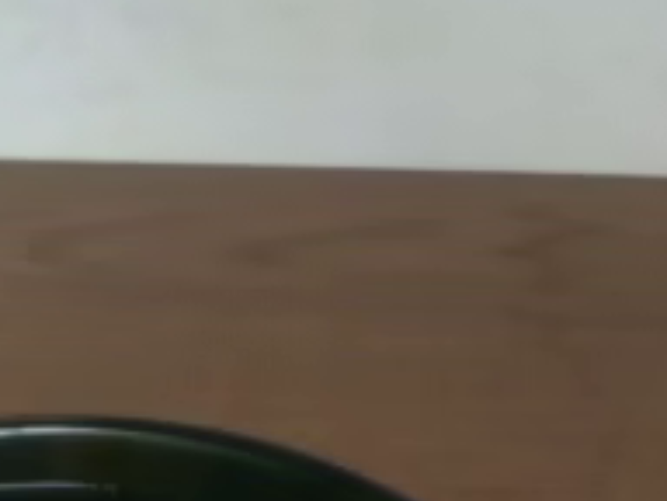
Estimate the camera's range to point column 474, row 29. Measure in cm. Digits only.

58.7

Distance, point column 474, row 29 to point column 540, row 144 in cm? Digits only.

7.2

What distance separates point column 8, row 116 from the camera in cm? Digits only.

64.3

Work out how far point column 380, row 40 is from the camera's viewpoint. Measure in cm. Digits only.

59.6

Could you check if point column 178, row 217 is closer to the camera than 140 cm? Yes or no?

Yes

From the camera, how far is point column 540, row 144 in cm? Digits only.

60.9

